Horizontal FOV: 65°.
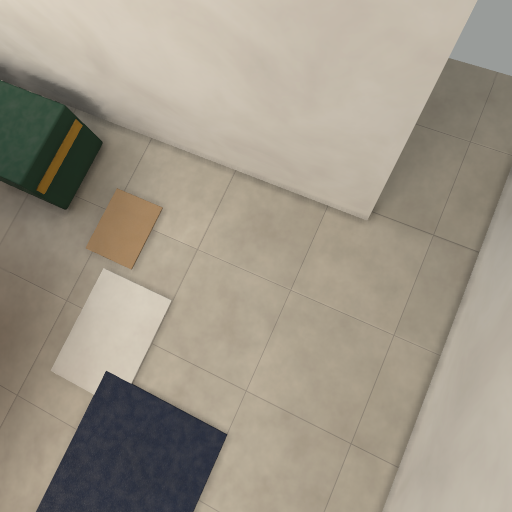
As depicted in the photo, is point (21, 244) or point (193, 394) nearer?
point (193, 394)

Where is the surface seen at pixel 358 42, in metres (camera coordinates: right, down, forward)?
(0.224, -0.466, 0.872)

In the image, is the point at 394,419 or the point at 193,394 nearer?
the point at 394,419

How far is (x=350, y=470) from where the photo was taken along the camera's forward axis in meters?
1.687

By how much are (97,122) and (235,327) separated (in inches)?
53.51

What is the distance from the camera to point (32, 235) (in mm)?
2103

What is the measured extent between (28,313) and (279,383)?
1.302 meters

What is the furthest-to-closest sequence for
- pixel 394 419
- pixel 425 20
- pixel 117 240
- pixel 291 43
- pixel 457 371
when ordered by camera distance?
1. pixel 117 240
2. pixel 394 419
3. pixel 457 371
4. pixel 291 43
5. pixel 425 20

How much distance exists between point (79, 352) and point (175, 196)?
2.935 feet

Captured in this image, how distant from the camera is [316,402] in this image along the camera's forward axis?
69.27 inches

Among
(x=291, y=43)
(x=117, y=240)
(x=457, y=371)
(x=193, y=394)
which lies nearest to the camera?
(x=291, y=43)

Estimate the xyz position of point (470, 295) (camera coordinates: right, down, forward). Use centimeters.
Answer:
(90.4, 16.7, 168.6)

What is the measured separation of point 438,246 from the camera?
1833 mm

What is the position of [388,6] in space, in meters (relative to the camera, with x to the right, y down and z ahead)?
(0.250, -0.471, 0.756)

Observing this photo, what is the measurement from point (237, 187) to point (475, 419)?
1389 millimetres

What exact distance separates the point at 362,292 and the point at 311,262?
270 mm

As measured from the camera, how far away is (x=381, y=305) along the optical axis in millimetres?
1810

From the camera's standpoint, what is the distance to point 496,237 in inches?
65.82

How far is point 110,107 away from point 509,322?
191.4 cm

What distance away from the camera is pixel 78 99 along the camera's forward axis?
2.062 metres

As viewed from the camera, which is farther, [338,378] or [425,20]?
[338,378]

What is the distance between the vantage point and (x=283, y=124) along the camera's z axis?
136.7 cm

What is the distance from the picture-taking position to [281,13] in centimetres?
89.0
